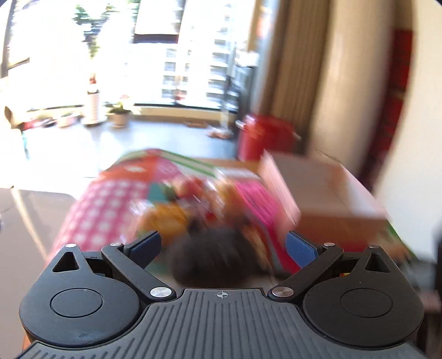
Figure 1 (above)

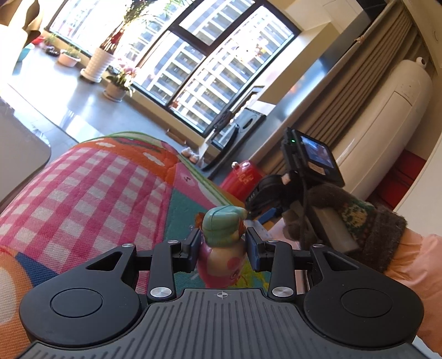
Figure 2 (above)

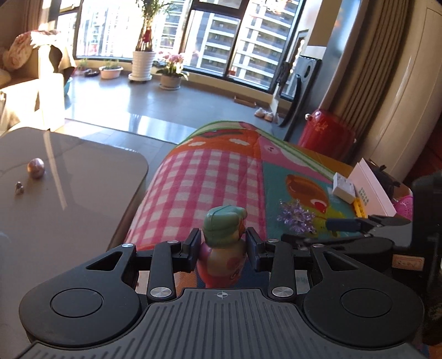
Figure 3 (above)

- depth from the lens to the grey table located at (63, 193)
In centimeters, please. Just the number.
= 33.9
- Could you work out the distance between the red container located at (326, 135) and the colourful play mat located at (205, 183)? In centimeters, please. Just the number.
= 80.4
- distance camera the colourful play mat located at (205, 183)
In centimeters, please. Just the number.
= 29.2
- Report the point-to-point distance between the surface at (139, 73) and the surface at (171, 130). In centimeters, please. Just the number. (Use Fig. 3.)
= 132.9
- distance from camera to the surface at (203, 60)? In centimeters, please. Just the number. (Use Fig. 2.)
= 237.5
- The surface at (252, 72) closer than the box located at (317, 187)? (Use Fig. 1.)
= No
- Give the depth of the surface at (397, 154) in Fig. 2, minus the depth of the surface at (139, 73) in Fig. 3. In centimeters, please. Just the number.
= -134.5
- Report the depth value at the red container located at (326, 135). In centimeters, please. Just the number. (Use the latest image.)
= 86.7
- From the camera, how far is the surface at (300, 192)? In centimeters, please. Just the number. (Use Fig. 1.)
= 41.7
